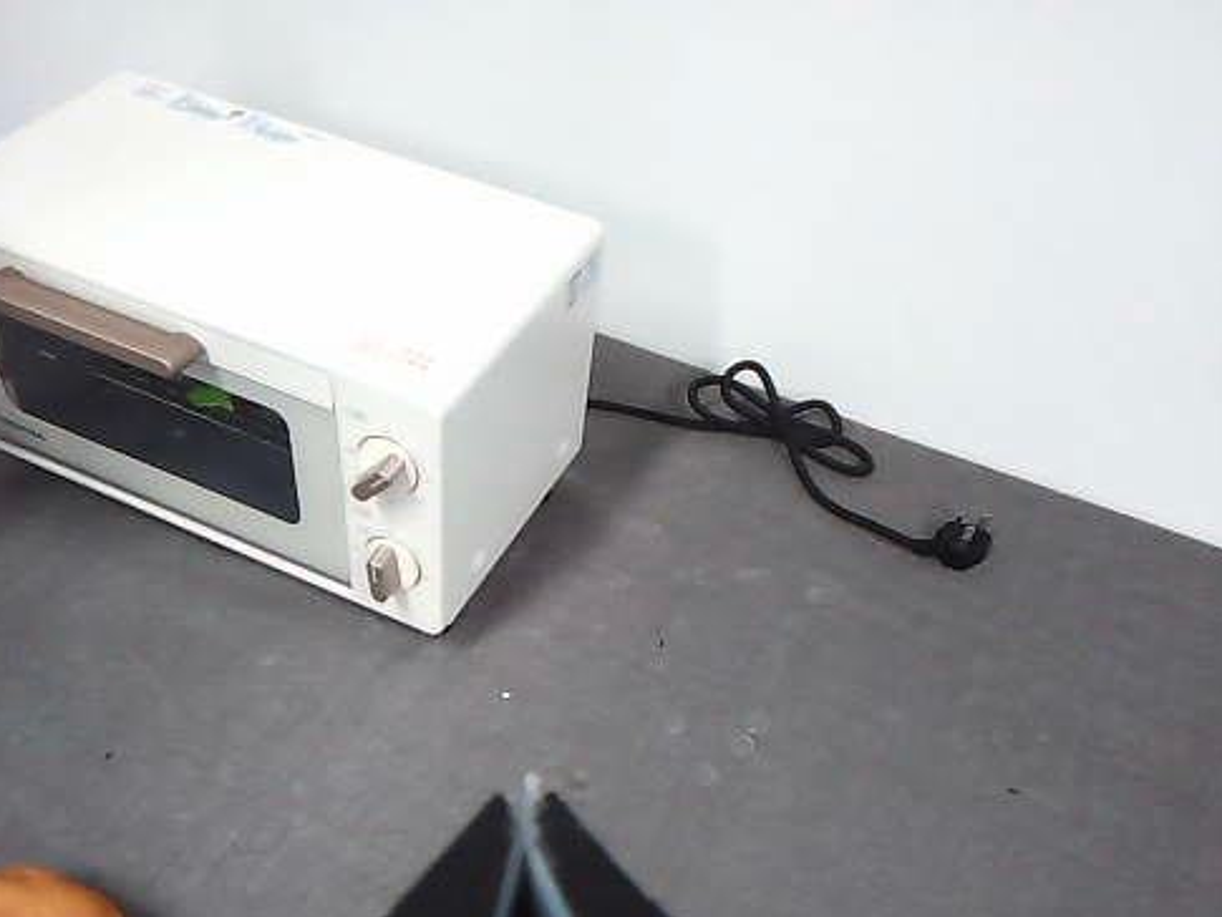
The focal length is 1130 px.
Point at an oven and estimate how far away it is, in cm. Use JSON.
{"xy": [437, 280], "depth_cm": 63.1}
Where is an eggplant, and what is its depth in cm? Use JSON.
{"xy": [212, 401], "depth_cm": 63.9}
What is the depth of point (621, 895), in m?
0.102
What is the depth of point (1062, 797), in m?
0.678
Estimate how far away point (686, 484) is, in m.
0.840
